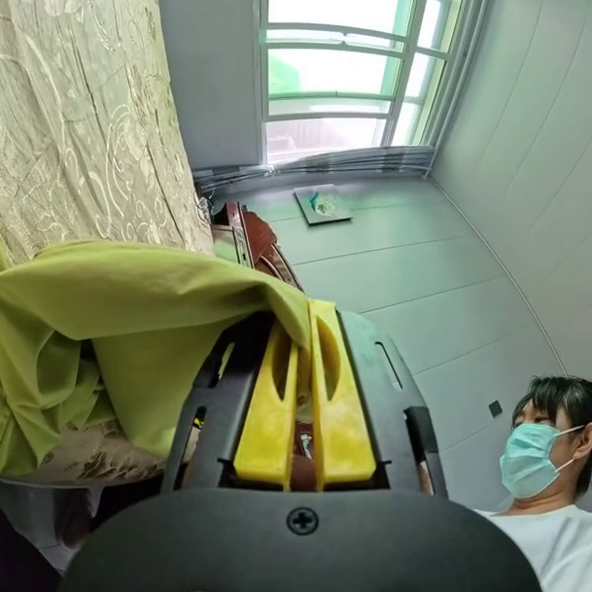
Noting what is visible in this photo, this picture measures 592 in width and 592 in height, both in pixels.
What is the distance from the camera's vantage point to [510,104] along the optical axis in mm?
2214

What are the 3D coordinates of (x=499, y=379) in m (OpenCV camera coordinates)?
(2.112, 0.853, 2.272)

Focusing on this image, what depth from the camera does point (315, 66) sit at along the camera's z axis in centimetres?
262.7

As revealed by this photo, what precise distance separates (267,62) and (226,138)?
1029 millimetres

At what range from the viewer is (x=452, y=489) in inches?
68.03

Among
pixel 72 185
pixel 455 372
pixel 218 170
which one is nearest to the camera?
pixel 72 185

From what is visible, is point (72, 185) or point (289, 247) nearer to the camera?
point (72, 185)

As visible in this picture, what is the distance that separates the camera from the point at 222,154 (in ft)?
10.256

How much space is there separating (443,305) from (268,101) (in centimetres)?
317.2

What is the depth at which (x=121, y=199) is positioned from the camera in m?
0.687

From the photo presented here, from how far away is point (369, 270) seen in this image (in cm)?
293.2

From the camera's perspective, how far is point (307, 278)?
112.01 inches

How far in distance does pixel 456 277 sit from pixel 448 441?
191.6 centimetres

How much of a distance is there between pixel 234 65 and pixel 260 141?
1036mm

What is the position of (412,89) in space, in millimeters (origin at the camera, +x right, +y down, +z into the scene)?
(1687, -3061, 3140)

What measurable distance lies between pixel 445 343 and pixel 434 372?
0.363 metres

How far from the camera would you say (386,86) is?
3.016 metres

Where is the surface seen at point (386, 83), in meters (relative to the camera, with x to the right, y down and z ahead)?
(1.216, -2.949, 2.978)

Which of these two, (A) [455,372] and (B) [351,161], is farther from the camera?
(B) [351,161]

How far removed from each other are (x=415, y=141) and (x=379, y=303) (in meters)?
3.095

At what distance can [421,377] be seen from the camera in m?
2.264

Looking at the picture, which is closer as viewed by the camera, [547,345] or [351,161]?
[547,345]

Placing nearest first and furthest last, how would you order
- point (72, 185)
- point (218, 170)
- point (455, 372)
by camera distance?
point (72, 185), point (455, 372), point (218, 170)
